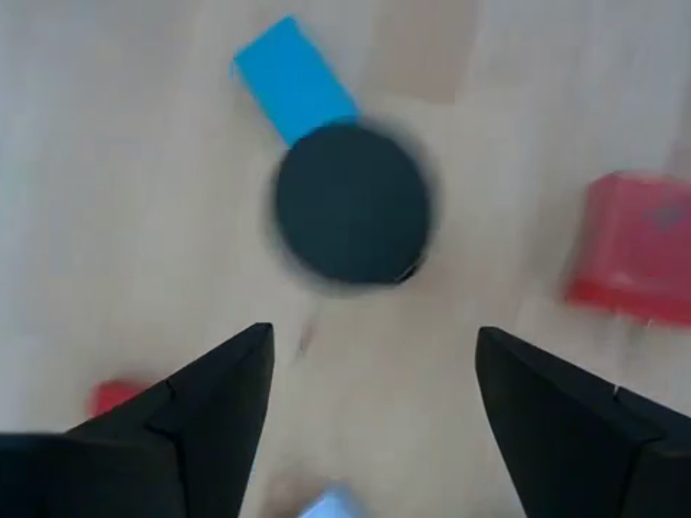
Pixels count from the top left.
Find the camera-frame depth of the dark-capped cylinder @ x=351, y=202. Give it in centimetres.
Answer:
12.6 centimetres from the camera.
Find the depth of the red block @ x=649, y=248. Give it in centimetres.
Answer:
18.4 centimetres from the camera.
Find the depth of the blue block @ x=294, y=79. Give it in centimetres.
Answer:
21.6 centimetres from the camera.
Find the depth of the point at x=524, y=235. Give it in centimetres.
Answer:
21.6 centimetres from the camera.
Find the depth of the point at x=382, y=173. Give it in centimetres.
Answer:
12.6 centimetres from the camera.
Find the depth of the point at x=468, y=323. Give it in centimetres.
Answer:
21.7 centimetres from the camera.
